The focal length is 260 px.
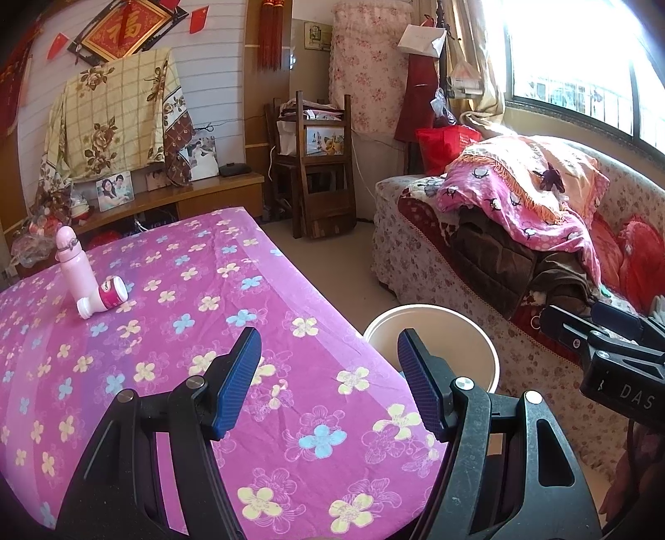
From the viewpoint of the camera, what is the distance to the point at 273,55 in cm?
129.3

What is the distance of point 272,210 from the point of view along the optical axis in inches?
72.09

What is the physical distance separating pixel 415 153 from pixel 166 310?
1628 millimetres

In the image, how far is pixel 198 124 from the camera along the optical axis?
1.31 meters

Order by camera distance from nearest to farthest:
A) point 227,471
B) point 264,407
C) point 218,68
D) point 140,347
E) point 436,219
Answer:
point 227,471, point 264,407, point 140,347, point 436,219, point 218,68

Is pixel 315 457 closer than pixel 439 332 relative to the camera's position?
Yes

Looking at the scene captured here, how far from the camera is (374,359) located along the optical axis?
0.30m

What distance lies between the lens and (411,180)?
88.7cm

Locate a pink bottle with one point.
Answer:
(73, 266)

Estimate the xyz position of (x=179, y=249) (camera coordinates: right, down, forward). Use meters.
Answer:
(-0.363, -0.054, 0.546)

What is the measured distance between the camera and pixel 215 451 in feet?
0.61

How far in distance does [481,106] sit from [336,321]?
1.57 metres

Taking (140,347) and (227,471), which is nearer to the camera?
(227,471)

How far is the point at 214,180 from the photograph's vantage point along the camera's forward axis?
1418 mm

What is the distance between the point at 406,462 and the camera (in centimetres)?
18.4

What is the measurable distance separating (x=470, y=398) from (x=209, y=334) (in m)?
0.34

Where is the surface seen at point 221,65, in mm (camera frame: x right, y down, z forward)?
(-716, -1374, 1179)

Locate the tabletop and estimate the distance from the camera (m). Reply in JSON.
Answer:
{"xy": [175, 332], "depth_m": 0.322}

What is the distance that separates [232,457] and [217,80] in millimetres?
1896
